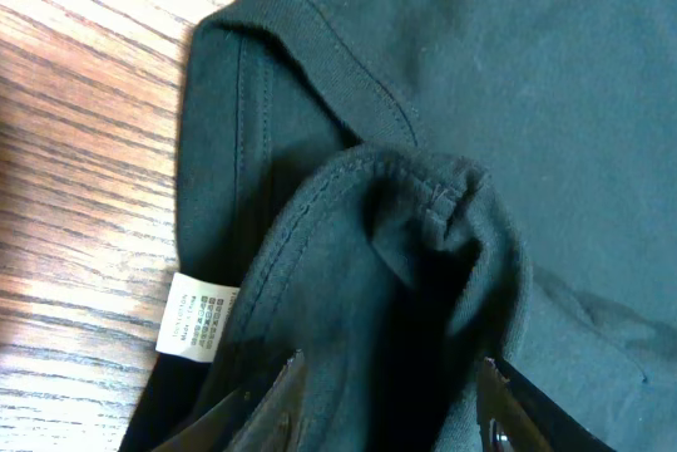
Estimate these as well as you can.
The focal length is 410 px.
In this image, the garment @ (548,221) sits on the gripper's right.
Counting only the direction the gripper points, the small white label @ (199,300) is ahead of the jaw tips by 0.035 m.
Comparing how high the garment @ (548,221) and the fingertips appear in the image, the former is higher.
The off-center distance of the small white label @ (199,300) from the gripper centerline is 0.061 m to the left.
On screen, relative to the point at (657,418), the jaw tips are higher.
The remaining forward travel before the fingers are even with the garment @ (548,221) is 0.104 m.
